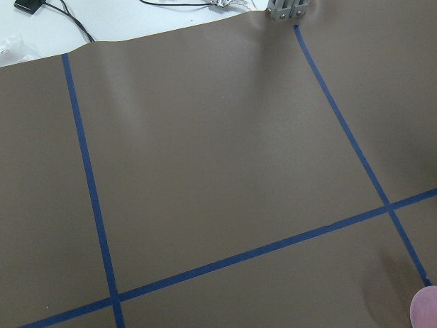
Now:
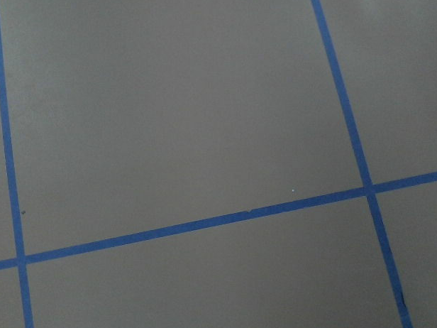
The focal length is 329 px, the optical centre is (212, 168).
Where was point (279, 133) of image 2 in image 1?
[38, 255]
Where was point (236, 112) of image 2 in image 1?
[2, 238]
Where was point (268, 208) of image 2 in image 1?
[21, 327]
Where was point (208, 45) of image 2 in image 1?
out of view
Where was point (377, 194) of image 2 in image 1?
[120, 303]
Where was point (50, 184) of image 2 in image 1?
out of view
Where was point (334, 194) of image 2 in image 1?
[83, 307]
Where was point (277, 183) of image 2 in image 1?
[32, 302]
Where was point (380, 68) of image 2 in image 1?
[128, 192]
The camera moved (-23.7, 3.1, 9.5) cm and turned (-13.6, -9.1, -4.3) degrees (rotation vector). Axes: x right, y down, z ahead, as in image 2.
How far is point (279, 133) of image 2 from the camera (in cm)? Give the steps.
In image 1: (38, 255)
Lens distortion: small
With the camera's turn undone = (38, 255) rotated by (13.6, 9.1, 4.3) degrees = (101, 162)
Parallax in x = 101 − 279 = -178 px
Pixels from centre = 101 − 212 = -111 px
Depth = (focal length × move right − pixels from centre × move ahead) / parallax = (329 × (-23.7) − (-111) × 9.5) / (-178) = (-7797.3 − (-1054.5)) / (-178) = -6742.8 / (-178) = 37.9 cm
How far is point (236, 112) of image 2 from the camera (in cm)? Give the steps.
In image 1: (2, 238)
Lens distortion: small
With the camera's turn undone = (2, 238) rotated by (13.6, 9.1, 4.3) degrees = (71, 144)
Parallax in x = 71 − 236 = -165 px
Pixels from centre = 71 − 212 = -141 px
Depth = (focal length × move right − pixels from centre × move ahead) / parallax = (329 × (-23.7) − (-141) × 9.5) / (-165) = (-7797.3 − (-1339.5)) / (-165) = -6457.8 / (-165) = 39.1 cm
